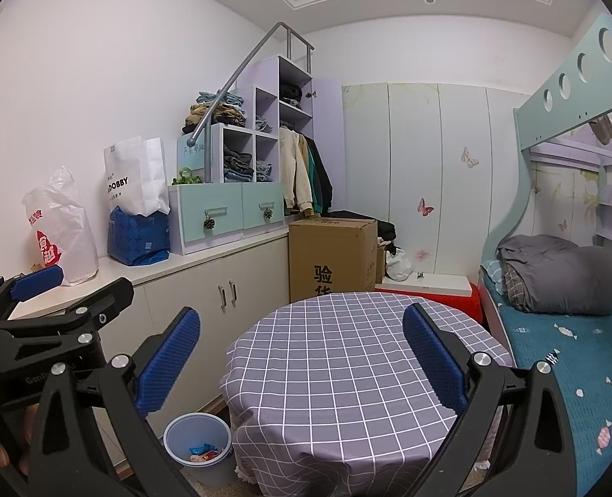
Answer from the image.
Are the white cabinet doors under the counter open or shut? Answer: The white cabinet doors are shut.
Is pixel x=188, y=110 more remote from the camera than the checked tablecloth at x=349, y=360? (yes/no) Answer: Yes.
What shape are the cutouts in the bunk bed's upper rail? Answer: Round or oval
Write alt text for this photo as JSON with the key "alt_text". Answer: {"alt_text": "A small bedroom with a cloth-covered table, a cardboard box, shelves of folded clothes and a bunk bed, seen between two black gripper jaws with blue pads."}
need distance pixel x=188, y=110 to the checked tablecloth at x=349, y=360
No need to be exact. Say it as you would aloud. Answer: One thousand five hundred fourteen millimetres.
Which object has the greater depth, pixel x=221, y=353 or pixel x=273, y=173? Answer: Pixel x=273, y=173.
